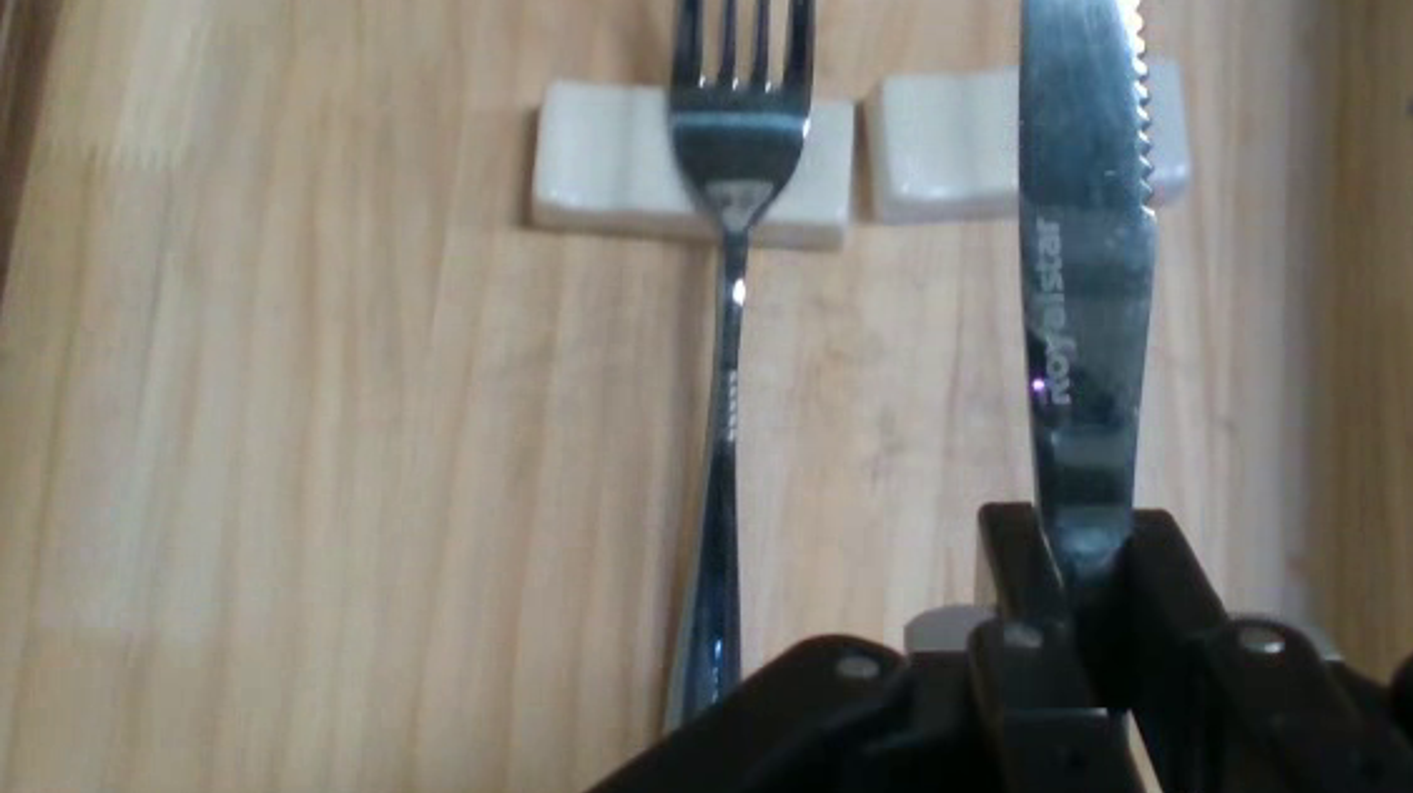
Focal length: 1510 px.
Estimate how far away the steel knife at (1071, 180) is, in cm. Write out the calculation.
Physical size ~ 1.5 cm
Opposite edges: (1020, 180), (1150, 180)
Apparent size = 1150 - 1020 = 130 px
Depth = focal length * physical size / apparent size = 1510 * 1.5 / 130 = 17.4 cm
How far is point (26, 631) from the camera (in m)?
0.336
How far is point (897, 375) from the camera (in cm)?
35.8
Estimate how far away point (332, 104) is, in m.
0.364
